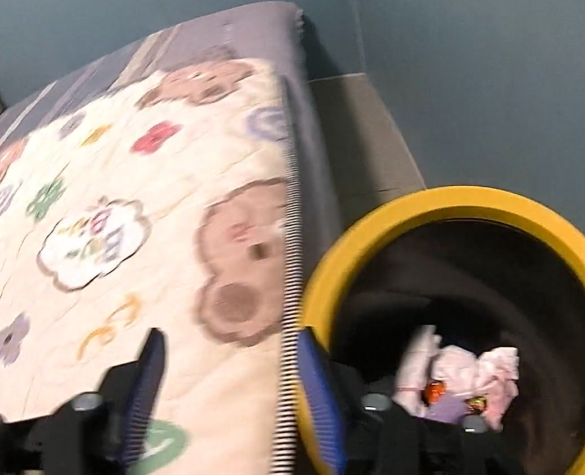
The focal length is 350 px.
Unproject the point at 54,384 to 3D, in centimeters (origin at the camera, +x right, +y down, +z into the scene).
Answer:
(-22.4, 14.4, 25.4)

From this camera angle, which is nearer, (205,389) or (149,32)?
(205,389)

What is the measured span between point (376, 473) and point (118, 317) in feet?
0.99

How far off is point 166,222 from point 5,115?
1.85 meters

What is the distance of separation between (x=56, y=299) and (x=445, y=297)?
17.02 inches

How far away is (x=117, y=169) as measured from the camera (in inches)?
18.57

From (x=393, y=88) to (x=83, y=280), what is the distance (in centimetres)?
119.6

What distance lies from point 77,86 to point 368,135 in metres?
1.20

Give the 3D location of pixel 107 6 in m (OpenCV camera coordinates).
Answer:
(-0.832, -1.140, 1.223)

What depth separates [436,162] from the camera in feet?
2.94

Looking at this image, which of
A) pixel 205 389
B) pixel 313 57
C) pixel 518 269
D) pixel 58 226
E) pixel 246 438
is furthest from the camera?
pixel 313 57

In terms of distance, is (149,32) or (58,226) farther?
(149,32)

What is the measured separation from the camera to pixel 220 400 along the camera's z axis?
223mm

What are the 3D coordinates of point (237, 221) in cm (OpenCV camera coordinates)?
(-5.4, -1.6, 34.0)

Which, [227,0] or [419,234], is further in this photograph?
[227,0]

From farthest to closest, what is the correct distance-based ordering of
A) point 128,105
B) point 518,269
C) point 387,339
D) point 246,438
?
point 128,105
point 387,339
point 518,269
point 246,438

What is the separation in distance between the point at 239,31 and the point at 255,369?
3.401 feet

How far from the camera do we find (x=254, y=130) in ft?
1.47

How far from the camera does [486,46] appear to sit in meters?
0.45

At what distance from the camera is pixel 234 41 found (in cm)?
88.1

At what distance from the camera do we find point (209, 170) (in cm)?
40.6

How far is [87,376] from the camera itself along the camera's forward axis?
25.6cm

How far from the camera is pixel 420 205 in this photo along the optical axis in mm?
274
